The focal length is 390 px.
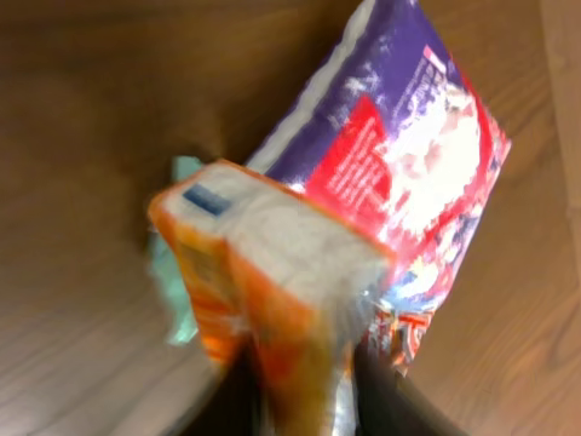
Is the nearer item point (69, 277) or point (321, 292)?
point (321, 292)

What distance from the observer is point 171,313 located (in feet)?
0.639

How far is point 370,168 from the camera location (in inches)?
7.02

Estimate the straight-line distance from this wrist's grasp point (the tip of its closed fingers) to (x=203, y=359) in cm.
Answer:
12.6

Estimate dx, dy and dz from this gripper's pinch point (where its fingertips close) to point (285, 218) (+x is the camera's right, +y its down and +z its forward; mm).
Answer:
(-2, -34, 6)

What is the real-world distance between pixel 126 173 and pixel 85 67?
48mm

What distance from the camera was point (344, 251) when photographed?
93 millimetres

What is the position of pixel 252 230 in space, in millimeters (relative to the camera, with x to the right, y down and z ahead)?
(-10, 3, 99)

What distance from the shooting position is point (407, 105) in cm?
18.7

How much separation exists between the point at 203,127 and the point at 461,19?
23.3cm

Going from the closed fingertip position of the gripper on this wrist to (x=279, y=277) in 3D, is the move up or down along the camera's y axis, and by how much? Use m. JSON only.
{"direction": "up", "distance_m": 0.021}

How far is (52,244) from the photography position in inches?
6.50

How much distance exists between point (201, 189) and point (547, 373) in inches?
18.82

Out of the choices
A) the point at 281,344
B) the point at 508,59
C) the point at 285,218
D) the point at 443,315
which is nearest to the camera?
the point at 281,344

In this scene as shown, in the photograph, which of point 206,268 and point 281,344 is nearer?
point 281,344

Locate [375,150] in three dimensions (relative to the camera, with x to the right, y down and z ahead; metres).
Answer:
(0.039, -0.031, 0.180)

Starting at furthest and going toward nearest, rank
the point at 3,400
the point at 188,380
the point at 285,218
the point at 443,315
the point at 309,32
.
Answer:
the point at 443,315
the point at 309,32
the point at 188,380
the point at 3,400
the point at 285,218

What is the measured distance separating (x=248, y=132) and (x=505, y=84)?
259mm

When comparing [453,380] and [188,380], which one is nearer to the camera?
[188,380]

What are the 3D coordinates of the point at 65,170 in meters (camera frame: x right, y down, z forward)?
(-0.095, -0.020, 0.165)

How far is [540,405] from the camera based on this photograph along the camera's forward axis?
0.426 meters

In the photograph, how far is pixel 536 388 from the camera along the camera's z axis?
1.367 ft

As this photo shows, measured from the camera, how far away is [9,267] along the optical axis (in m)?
0.157

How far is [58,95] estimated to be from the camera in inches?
6.38

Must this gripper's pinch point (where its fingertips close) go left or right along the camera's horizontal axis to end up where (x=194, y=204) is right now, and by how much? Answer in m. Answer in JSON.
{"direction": "left", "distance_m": 0.027}

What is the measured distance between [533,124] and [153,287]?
0.371m

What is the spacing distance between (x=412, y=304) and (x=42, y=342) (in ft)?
0.572
